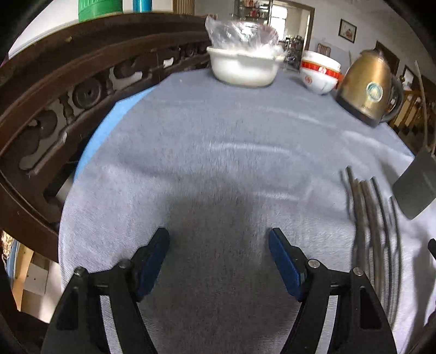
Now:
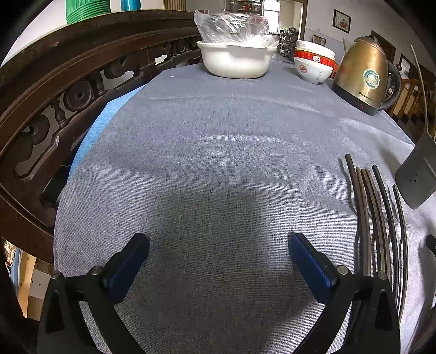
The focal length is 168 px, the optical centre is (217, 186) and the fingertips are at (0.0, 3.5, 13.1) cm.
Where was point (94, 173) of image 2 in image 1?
[103, 173]
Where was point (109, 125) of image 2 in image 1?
[118, 126]
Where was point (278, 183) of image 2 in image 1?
[282, 192]
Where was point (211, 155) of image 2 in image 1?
[220, 162]
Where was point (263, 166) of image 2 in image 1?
[269, 175]
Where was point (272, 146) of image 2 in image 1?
[278, 156]
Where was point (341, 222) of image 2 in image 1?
[340, 230]
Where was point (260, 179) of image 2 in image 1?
[266, 187]
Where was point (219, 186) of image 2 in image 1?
[229, 192]
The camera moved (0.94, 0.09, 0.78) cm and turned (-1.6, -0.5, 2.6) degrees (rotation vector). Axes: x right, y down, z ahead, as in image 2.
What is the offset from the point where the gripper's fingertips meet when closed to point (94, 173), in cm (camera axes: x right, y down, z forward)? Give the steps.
Same point in image 1: (103, 173)
Lens distortion: too large to triangulate
Depth ≈ 14.7 cm
Right of the camera ≈ -13.5 cm
Down from the camera ≈ -1.4 cm
From the fingertips = (right, down, depth) - fingertips = (-13.5, -1.4, 14.7) - (0.0, 3.5, 13.1) = (-13.5, -4.9, 1.6) cm
Would the fingertips close on that exact spot? no
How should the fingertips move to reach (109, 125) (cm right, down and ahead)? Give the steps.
Same point in image 1: (118, 126)
Lens distortion: too large to triangulate
Depth ≈ 19.9 cm
Right of the camera ≈ -16.1 cm
Down from the camera ≈ -9.1 cm
From the fingertips = (right, down, depth) - fingertips = (-16.1, -9.1, 19.9) - (0.0, 3.5, 13.1) = (-16.1, -12.6, 6.8) cm
Would the fingertips close on that exact spot? no
